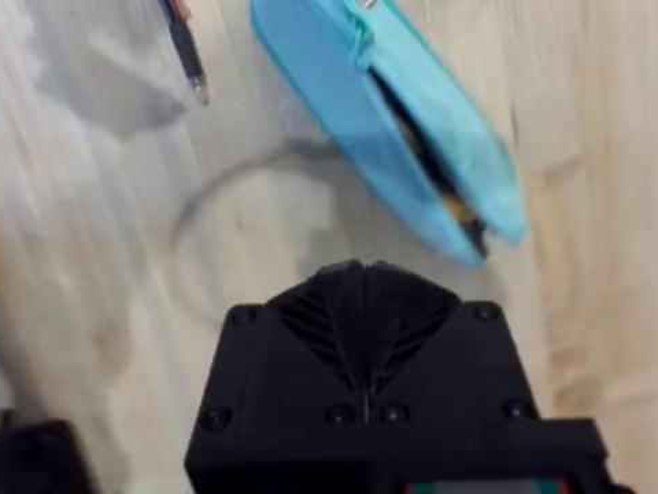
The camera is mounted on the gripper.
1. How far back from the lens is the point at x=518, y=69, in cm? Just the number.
34.4
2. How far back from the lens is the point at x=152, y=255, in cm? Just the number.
38.0
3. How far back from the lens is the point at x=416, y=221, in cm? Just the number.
32.9
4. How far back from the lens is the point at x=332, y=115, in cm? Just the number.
31.7
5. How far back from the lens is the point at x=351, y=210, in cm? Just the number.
37.0
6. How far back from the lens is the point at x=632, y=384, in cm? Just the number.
40.3
